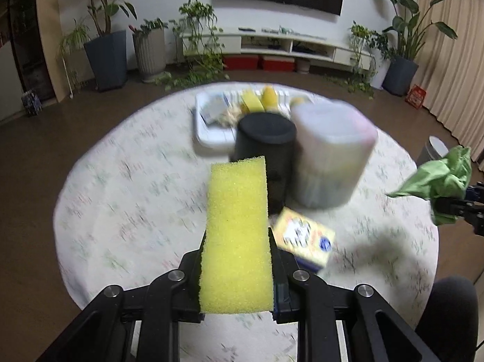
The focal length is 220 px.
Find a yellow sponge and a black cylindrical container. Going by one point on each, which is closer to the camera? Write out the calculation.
Yellow sponge: at (235, 274), depth ≈ 7.1 cm
Black cylindrical container: at (266, 134), depth ≈ 21.5 cm
Comparison: 7.1 < 21.5
Answer: yellow sponge
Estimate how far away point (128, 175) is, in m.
0.32
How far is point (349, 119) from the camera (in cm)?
23.6
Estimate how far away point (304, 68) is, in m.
1.96
